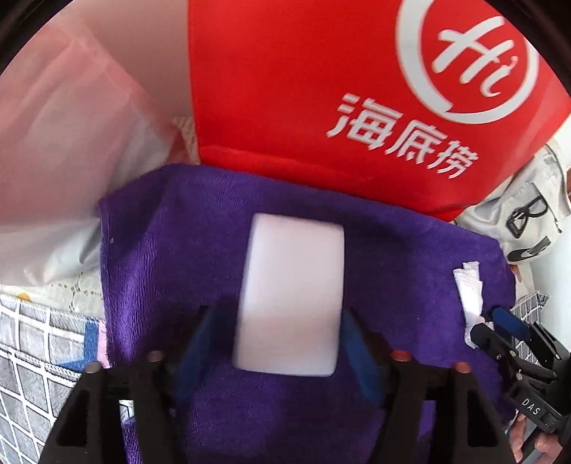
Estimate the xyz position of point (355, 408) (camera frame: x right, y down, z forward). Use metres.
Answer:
(0.048, 0.115, 0.113)

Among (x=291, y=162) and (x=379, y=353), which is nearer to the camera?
(x=379, y=353)

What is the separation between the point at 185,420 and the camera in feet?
0.290

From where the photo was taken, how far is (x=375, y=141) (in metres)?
0.105

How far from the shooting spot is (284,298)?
10.6 cm

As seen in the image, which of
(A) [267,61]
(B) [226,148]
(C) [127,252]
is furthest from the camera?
(B) [226,148]

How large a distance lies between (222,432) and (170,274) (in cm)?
9.7

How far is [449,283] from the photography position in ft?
0.571

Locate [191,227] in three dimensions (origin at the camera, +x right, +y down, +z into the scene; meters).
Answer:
(-0.050, -0.003, 0.115)

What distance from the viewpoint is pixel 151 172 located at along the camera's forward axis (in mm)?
107

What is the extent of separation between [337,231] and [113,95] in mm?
139

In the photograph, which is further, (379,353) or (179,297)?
(179,297)

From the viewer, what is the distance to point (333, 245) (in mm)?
124

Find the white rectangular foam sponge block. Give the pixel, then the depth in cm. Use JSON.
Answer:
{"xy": [293, 294], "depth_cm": 10.8}

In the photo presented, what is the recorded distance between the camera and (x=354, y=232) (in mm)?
150

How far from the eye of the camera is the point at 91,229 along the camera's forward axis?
3.41 inches

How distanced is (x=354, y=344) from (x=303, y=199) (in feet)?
0.277

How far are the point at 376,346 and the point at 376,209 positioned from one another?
0.093m
